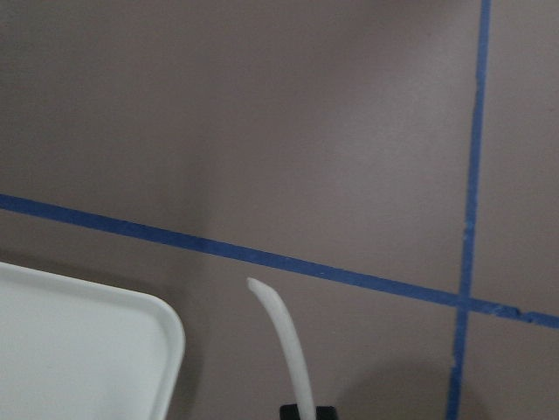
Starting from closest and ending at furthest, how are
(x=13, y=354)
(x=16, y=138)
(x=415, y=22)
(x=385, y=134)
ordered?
(x=13, y=354) < (x=16, y=138) < (x=385, y=134) < (x=415, y=22)

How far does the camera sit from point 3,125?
0.282m

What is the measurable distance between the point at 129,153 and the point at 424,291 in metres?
0.241

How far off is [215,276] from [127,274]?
0.059 metres

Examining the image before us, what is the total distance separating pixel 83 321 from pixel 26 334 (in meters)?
0.034

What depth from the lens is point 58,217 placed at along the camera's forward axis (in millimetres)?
274

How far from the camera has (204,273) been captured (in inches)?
11.15

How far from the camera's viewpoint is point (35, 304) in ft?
0.844

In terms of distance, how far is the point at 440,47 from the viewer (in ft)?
1.190

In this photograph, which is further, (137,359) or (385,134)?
(385,134)

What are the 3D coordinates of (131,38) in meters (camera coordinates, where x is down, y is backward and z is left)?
(-0.134, -0.314, 0.115)

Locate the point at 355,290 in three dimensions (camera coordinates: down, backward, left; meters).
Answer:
(0.058, -0.300, -0.055)

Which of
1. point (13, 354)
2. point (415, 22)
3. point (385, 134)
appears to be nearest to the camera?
point (13, 354)

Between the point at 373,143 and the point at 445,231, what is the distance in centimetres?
9.1

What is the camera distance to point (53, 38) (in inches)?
11.92

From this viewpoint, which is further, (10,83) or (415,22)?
(415,22)

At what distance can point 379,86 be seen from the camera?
342 mm

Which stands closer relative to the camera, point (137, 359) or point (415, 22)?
point (137, 359)

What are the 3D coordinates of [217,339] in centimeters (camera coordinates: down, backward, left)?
(8.6, -27.5, 4.2)

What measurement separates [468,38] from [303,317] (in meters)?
0.291

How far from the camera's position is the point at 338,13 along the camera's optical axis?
352 mm

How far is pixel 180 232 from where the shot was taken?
286mm

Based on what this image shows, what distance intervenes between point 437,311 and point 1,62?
37.0cm
